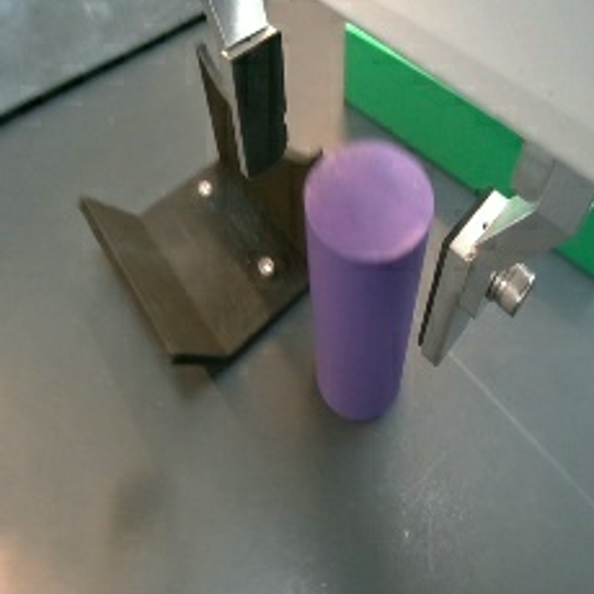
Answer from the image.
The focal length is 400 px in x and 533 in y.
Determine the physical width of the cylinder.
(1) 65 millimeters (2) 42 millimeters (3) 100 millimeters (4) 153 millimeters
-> (2) 42 millimeters
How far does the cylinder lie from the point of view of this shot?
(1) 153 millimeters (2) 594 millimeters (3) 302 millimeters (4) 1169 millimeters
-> (1) 153 millimeters
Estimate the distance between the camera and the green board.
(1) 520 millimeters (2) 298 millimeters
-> (2) 298 millimeters
